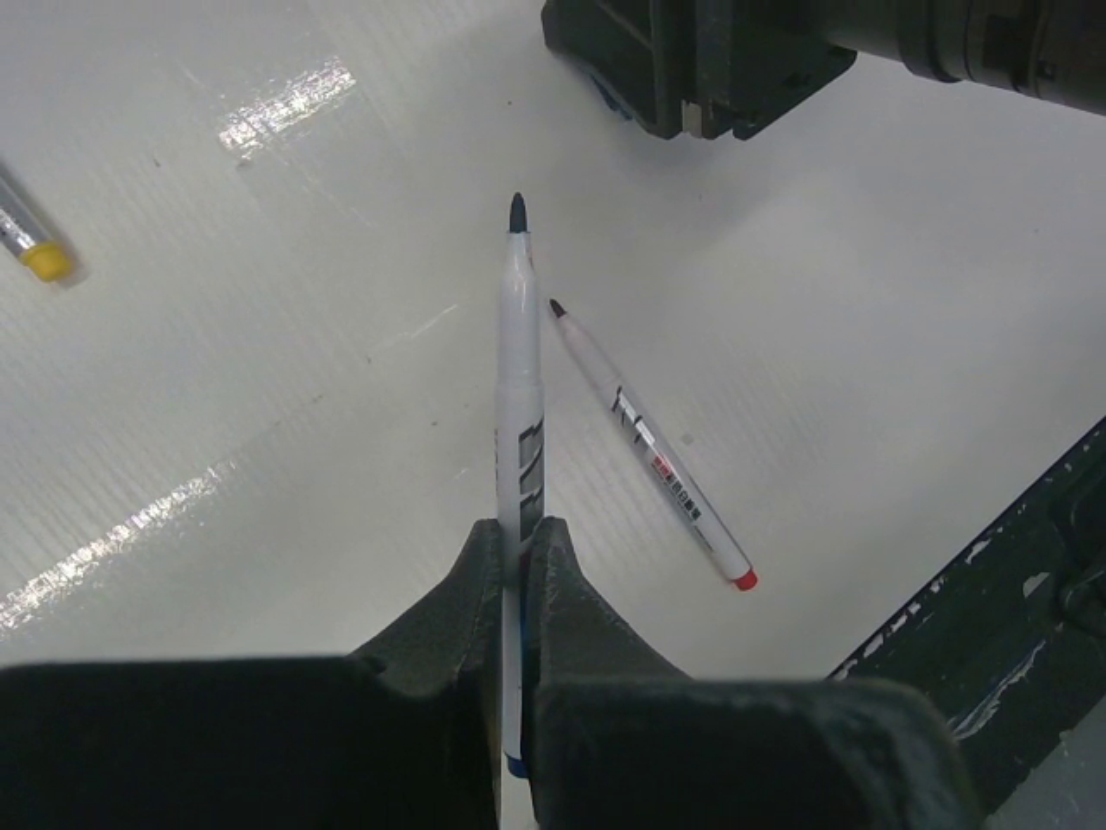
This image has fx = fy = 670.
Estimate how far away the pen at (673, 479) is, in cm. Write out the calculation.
Real size ≈ 13.4 cm
Endpoints: (551, 300), (748, 588)
Size in pixels = √((748 - 551)² + (588 - 300)²) = 349 px
Depth = focal length · real size / size in pixels = 670 · 13.4 / 349 = 25.7 cm
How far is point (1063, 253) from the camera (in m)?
0.315
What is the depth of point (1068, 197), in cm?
31.4
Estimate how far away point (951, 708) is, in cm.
30.0
